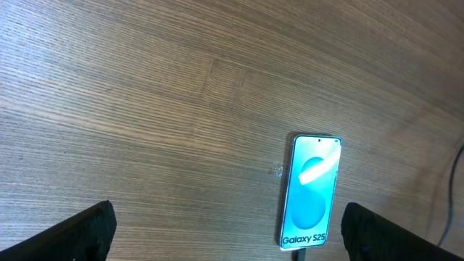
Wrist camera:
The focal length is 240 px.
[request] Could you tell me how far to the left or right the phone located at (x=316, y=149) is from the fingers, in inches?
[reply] Right 4.0 inches.
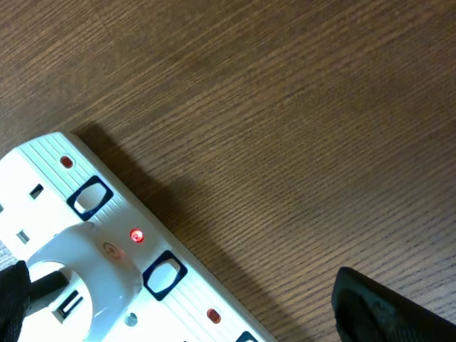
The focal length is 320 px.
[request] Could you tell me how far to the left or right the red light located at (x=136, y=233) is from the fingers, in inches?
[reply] Left 0.9 inches.
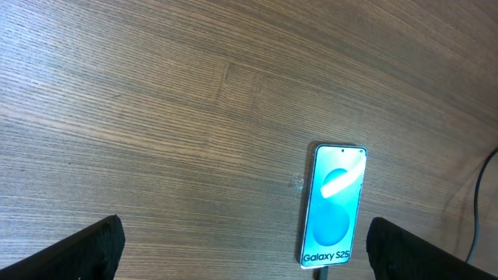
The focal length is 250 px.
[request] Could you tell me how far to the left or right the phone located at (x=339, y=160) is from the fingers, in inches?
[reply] Right 4.0 inches.
